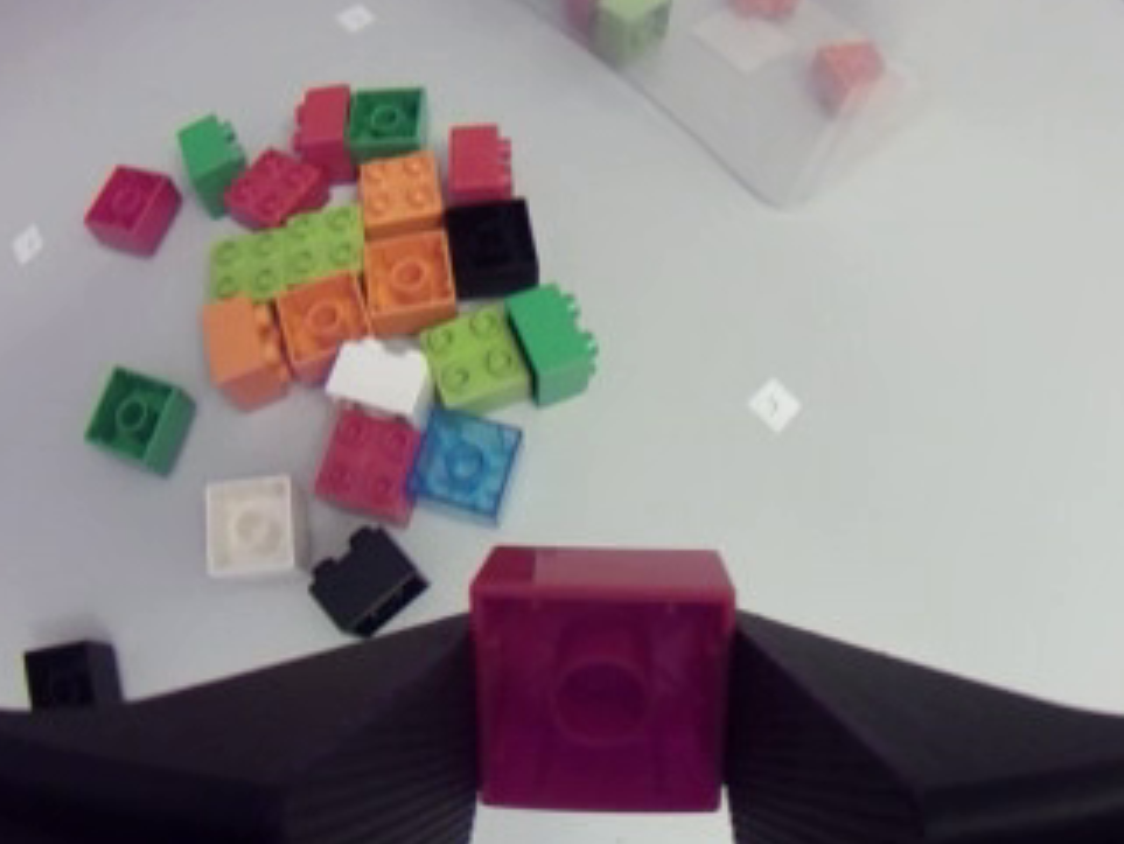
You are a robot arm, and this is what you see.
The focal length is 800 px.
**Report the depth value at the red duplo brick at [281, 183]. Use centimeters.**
29.5 cm

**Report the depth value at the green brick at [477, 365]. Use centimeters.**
27.3 cm

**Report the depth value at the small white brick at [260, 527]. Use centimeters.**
24.7 cm

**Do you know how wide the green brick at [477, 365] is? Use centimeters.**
2.9 cm

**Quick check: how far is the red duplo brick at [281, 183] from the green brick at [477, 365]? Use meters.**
0.119 m

